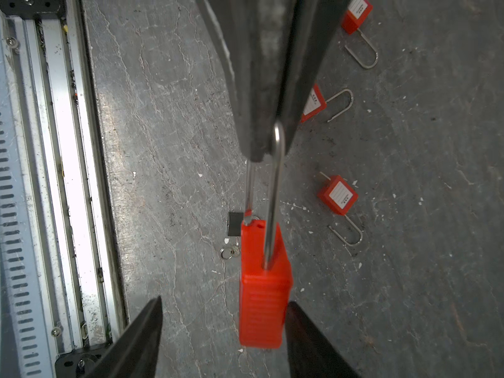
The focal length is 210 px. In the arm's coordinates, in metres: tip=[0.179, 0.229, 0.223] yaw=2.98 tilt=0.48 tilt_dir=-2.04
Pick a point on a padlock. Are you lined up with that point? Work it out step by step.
Padlock: at (266, 276)
Going straight down, the gripper lands at: (197, 224)
Gap right in the image ≈ 0.016 m
Gap up in the image ≈ 0.018 m, ignoring height (the point only appears below the landing spot because of the viewpoint)
Image right, in the arm's axes = (cos(yaw), sin(yaw)) = (cos(2.98), sin(2.98)) = (-0.987, 0.161)
Image up, in the arm's axes = (-sin(yaw), cos(yaw)) = (-0.161, -0.987)
Move = gap right * image right + gap up * image up = 0.016 * (-0.987, 0.161) + 0.018 * (-0.161, -0.987) = (-0.019, -0.015) m
Target = tip + move = (0.179, 0.229) + (-0.019, -0.015) = (0.160, 0.214) m
Length of the move = sqrt((-0.019)^2 + (-0.015)^2) = 0.024 m
Lined up (within 0.02 m)? 0.024 >= 0.02, so no
